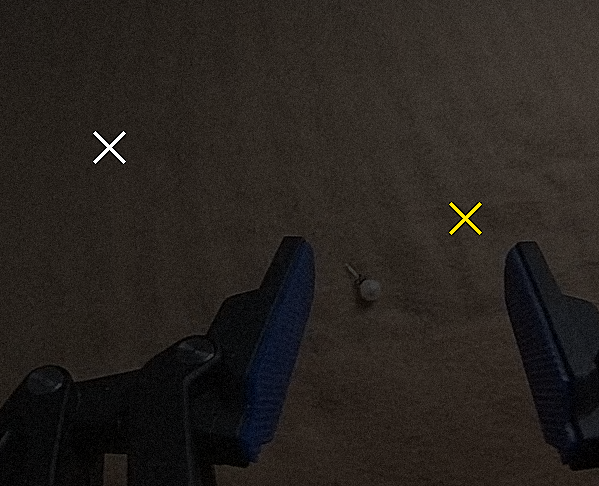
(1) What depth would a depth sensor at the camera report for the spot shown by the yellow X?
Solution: 21.6 centimeters.
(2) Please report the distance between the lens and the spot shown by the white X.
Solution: 22.7 centimeters.
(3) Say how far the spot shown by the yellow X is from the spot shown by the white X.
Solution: 16.3 centimeters.
